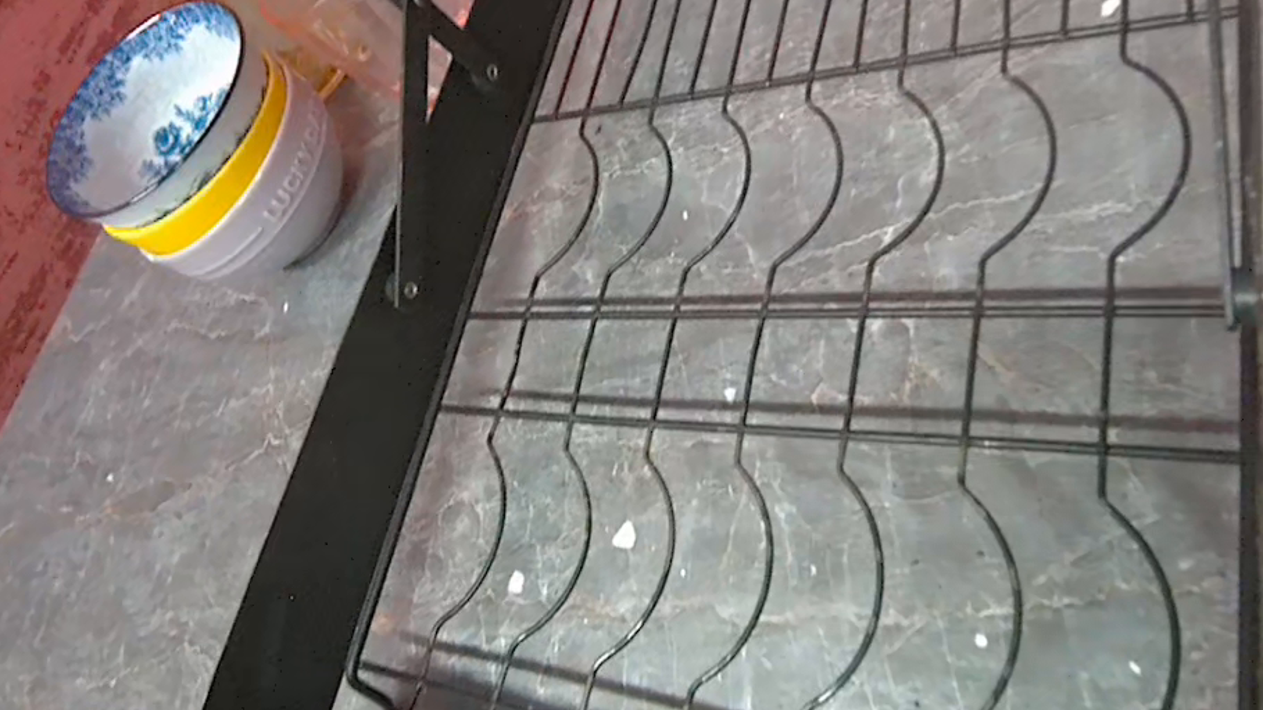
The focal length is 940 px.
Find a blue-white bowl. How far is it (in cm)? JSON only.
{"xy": [124, 107], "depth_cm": 48.7}
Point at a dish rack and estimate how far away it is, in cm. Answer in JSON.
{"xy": [762, 574], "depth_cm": 29.3}
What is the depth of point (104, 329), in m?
0.594
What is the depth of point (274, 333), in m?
0.496
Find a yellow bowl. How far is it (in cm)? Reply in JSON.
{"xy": [217, 198], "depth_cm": 43.5}
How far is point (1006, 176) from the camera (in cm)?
30.9
